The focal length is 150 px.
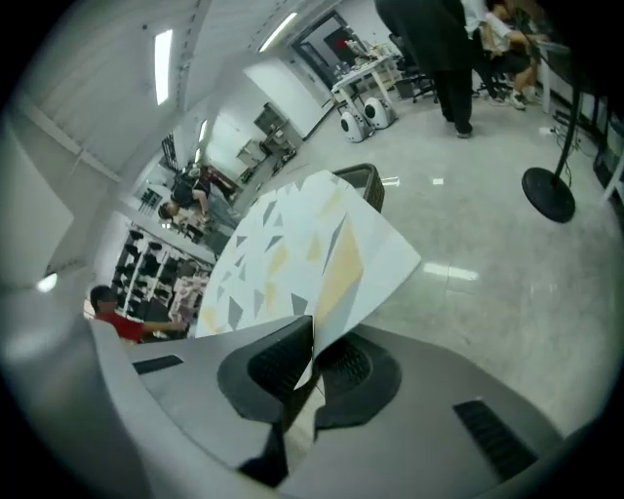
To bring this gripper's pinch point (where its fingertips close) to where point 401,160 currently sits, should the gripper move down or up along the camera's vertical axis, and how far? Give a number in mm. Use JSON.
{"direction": "up", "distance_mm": 941}

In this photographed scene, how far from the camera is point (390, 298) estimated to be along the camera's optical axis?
0.825 meters

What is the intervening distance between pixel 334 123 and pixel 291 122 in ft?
4.001

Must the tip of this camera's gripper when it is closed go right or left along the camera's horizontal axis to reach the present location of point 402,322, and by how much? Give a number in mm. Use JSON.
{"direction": "right", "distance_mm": 525}

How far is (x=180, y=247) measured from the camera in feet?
9.372

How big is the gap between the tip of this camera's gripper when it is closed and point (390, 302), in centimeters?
90.6

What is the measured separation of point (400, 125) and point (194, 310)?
11.629 ft

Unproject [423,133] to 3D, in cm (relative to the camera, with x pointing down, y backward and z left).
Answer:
(-130.7, -118.2, -127.0)

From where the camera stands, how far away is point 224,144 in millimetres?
4749

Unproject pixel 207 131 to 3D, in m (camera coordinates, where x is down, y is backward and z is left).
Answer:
(-4.593, -4.154, 4.126)

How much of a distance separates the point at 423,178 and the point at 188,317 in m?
2.762

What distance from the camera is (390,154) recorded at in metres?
1.375

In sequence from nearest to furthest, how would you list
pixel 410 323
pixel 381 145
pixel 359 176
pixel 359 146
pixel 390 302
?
pixel 359 176 < pixel 410 323 < pixel 390 302 < pixel 381 145 < pixel 359 146

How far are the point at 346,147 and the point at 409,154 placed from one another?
1.152 metres

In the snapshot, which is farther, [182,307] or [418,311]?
[182,307]

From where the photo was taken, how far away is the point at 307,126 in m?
3.595

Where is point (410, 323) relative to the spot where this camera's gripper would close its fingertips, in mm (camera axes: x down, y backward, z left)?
(372, -578, -562)

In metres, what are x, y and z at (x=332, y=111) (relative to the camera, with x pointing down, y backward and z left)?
(-4.473, -3.799, -0.686)

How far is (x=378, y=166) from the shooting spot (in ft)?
4.626

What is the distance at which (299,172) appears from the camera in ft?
8.901

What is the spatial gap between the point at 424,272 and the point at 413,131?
5.710 feet

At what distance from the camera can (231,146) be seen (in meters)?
4.773

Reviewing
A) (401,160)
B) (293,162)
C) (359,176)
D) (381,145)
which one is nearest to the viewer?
(359,176)

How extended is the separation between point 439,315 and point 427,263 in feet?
1.018

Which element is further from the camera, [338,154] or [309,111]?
[309,111]

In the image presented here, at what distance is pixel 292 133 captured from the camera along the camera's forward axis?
349.4 centimetres
